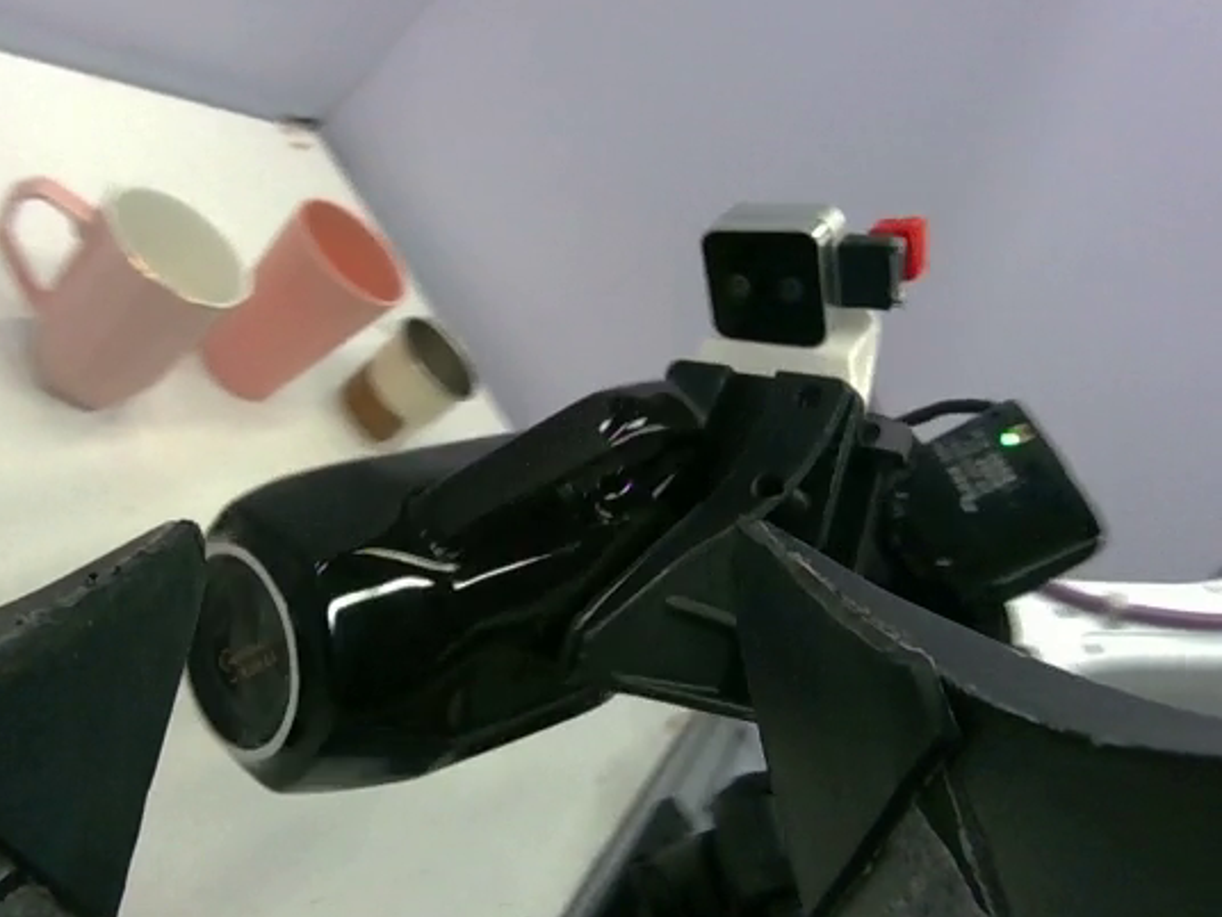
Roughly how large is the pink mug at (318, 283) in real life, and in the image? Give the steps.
Physical size: about 14.6 cm
Endpoints: (220, 382), (373, 229)
Size in the image = sqrt((373 - 220)^2 + (382 - 229)^2) = 216 px
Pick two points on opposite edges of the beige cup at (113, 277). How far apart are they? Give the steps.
Physical size: about 10.9 cm
Endpoints: (29, 304), (229, 242)
Size in the image = sqrt((229 - 29)^2 + (304 - 242)^2) = 209 px
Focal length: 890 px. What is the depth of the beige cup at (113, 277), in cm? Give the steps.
Distance = focal length * physical size / size in the image = 890 * 10.9 / 209 = 46.4 cm
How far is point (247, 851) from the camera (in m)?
0.419
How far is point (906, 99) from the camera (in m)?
0.748
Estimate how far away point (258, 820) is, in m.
0.433
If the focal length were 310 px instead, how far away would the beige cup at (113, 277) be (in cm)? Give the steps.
Distance = focal length * physical size / size in the image = 310 * 10.9 / 209 = 16.2 cm
